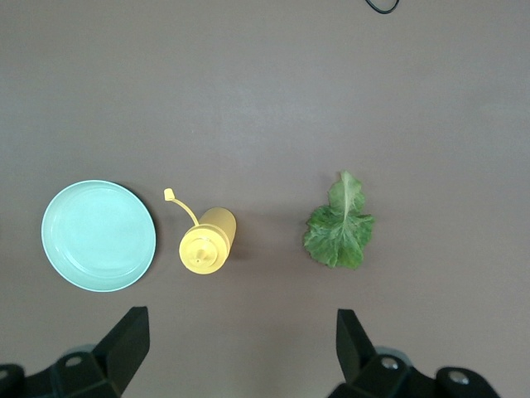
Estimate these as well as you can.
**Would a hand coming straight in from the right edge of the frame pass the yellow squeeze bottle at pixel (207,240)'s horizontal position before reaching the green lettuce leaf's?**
No

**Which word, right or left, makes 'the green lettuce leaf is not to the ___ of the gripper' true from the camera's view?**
Left

